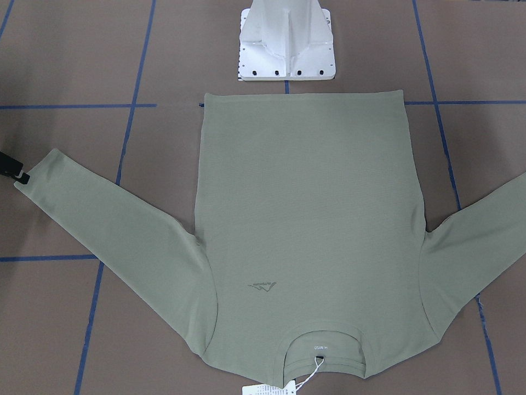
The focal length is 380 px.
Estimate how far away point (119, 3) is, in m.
1.12
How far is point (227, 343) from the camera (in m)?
0.75
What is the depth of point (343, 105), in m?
1.00
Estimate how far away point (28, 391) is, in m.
0.70
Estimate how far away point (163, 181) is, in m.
0.89
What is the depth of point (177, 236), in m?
0.83
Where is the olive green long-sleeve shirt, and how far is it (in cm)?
(310, 220), 86.0 cm
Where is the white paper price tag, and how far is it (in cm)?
(290, 388), 71.6 cm
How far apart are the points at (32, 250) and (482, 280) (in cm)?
96.9
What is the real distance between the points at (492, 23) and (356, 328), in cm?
100.6
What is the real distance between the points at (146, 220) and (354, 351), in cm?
52.9
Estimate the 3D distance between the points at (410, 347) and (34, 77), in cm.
114.5
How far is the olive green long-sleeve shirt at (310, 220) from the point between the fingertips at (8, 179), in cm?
65.8
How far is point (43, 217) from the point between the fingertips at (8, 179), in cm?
10.4
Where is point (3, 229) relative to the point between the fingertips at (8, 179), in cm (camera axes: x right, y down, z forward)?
-1.5, 10.7, 0.5
